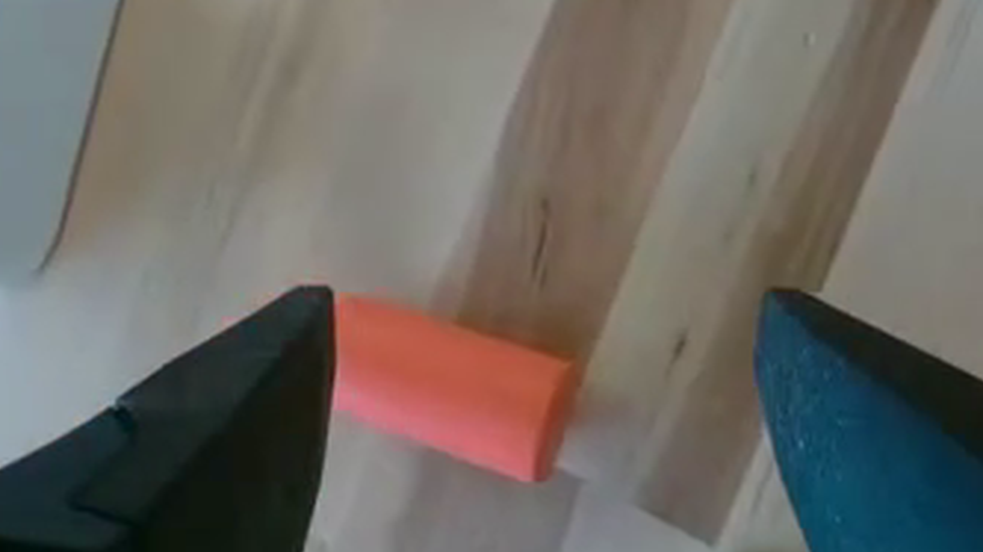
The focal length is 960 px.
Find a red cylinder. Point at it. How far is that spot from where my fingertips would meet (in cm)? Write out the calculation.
Where the fingertips would meet: pixel (565, 337), depth ≈ 11.0 cm
Red cylinder: pixel (453, 388), depth ≈ 22.5 cm
Forward = object depth - fingertip depth = 22.5 - 11.0 = 11.5 cm
Right of the fingertips ≈ -1.6 cm
Down from the fingertips ≈ 3.2 cm
Distance = √(forward² + right² + down²) = √(11.5² + (-1.6)² + 3.2²) = 12.0 cm
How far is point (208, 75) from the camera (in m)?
0.287
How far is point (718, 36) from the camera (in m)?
0.238
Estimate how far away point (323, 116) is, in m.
0.272
